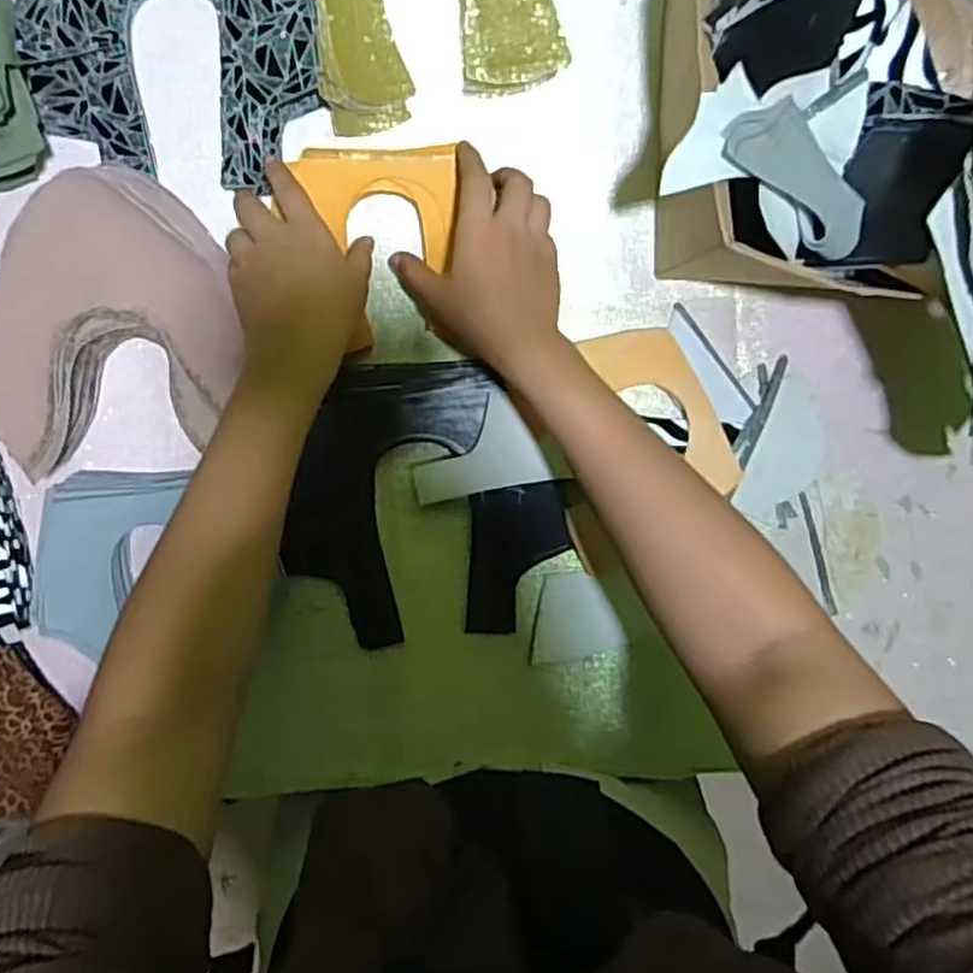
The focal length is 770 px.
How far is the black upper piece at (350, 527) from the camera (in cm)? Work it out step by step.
Edge pixels: (281, 547), (573, 545)
Actual span: about 19.8 cm
Span in pixels = sqrt((573 - 281)^2 + (547 - 545)^2) = 292 px
Depth = focal length * actual span / span in pixels = 770 * 19.8 / 292 = 52.2 cm
